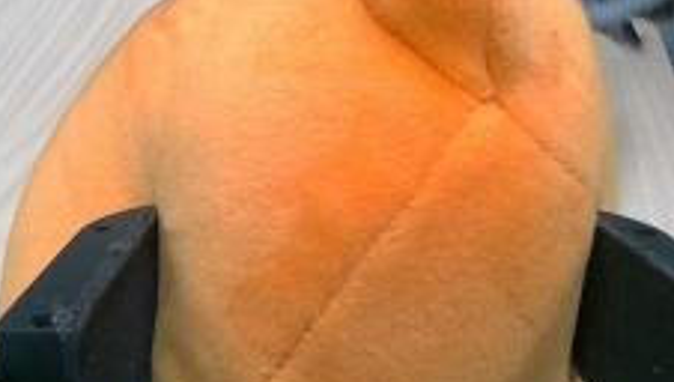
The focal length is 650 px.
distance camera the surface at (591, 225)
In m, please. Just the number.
0.087
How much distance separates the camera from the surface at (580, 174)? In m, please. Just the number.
0.084
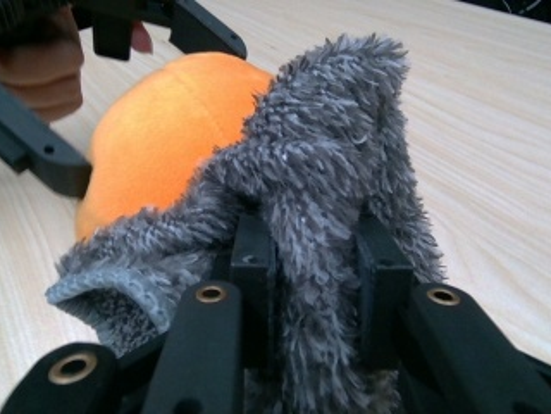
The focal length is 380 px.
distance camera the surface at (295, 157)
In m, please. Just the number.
0.081
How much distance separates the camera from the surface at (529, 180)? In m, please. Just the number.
0.258
